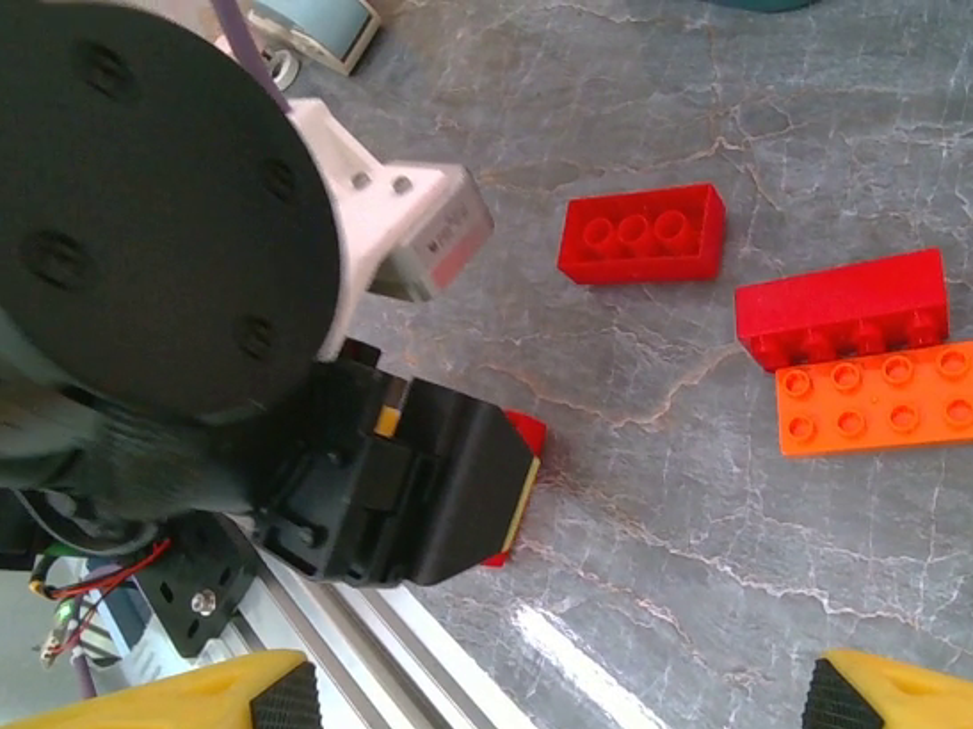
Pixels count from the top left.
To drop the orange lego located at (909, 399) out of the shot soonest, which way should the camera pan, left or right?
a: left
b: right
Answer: a: left
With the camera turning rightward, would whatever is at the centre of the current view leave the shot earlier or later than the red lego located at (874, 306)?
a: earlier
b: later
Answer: a: earlier
